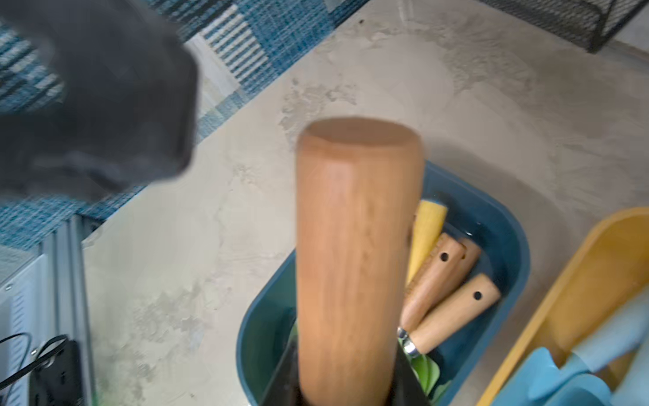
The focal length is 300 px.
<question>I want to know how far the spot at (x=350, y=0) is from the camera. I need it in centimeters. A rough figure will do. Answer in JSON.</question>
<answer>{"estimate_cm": 56}</answer>
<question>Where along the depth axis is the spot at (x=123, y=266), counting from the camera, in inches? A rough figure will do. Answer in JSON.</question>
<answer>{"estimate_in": 18}</answer>
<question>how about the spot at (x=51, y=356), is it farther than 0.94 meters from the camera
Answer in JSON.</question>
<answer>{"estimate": false}</answer>
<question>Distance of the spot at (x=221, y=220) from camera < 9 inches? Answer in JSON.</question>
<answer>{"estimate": false}</answer>
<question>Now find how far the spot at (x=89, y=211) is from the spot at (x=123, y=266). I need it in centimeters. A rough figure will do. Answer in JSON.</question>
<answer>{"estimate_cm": 17}</answer>
